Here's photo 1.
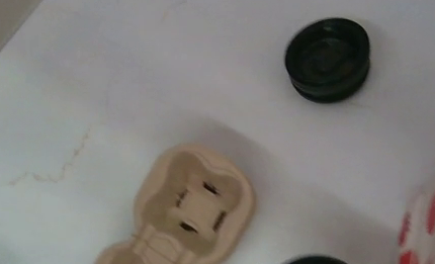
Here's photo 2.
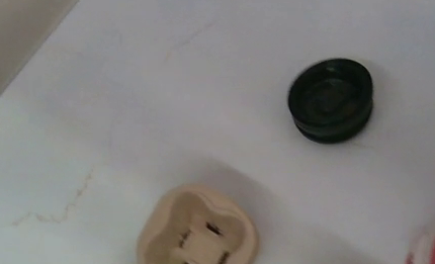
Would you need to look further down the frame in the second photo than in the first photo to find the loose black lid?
Yes

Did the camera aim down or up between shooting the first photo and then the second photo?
Up

